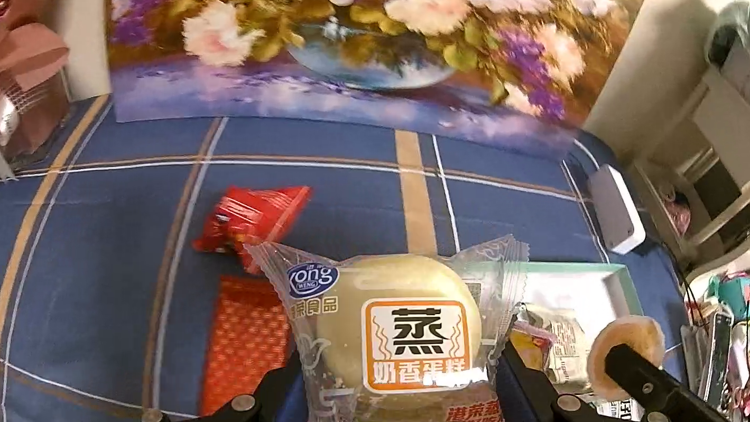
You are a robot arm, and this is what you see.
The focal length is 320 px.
Prompt: How wide is the orange label seen at column 414, row 340, for grasping purposes?
Response: 3.2 centimetres

Prompt: dist the flower painting seen at column 496, row 8 to the orange label seen at column 414, row 340?
Response: 31.6 centimetres

Prompt: For this photo, is the flower painting seen at column 496, row 8 or the orange label seen at column 414, row 340 closer to the camera?
Response: the orange label

